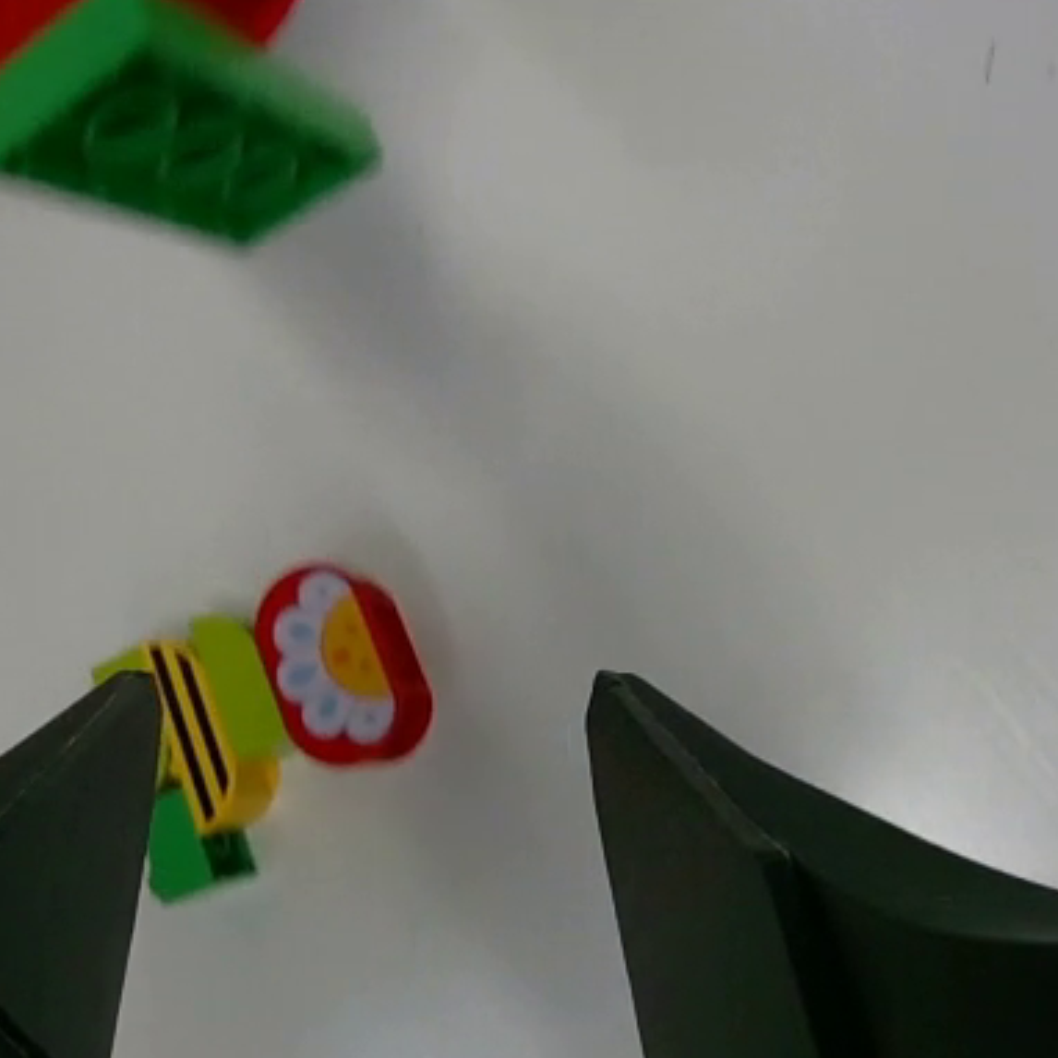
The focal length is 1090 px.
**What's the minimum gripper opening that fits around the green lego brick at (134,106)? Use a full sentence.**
From the image, the width of the green lego brick at (134,106) is estimated at 28 mm.

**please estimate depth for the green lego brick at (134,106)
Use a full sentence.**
The distance between the camera and the green lego brick at (134,106) comes out to 137 mm.

